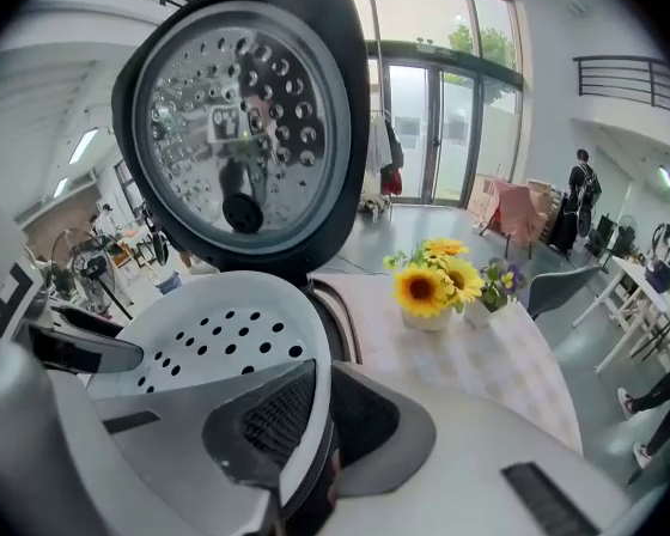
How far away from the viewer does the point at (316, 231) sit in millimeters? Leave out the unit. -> 161
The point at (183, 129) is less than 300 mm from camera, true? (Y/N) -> Y
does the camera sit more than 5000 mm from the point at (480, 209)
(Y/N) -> N
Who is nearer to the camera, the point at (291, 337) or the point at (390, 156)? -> point at (291, 337)
